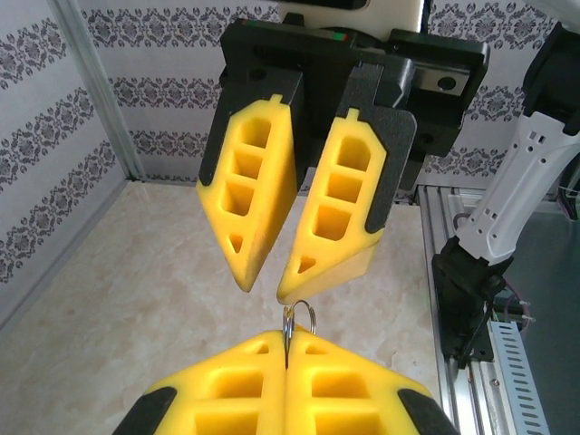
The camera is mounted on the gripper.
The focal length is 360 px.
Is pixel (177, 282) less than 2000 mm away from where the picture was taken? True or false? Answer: true
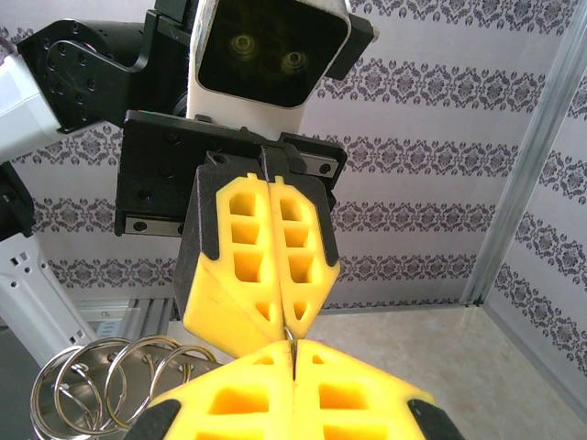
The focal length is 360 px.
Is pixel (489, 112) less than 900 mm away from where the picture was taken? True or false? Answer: true
